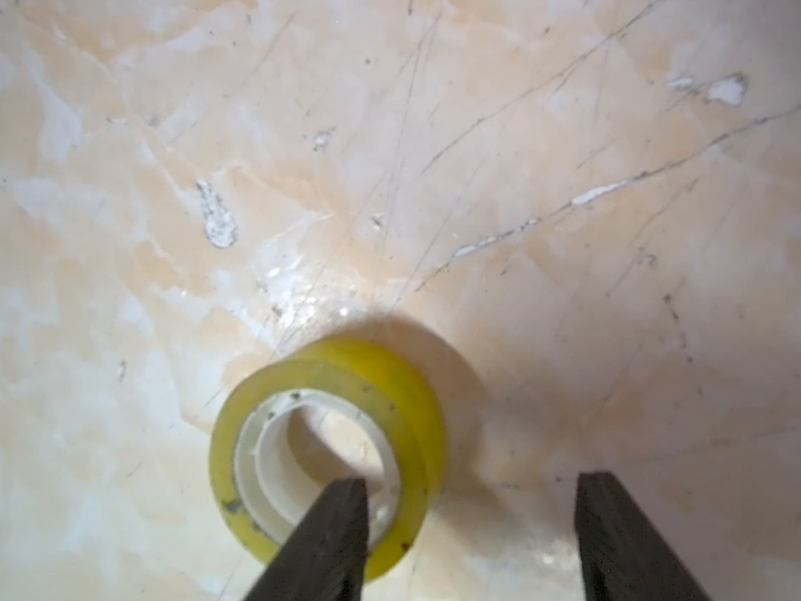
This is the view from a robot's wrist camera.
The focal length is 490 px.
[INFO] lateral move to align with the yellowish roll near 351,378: left: 23 mm
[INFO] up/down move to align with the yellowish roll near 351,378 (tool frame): up: 20 mm
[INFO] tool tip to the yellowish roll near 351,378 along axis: 14 mm
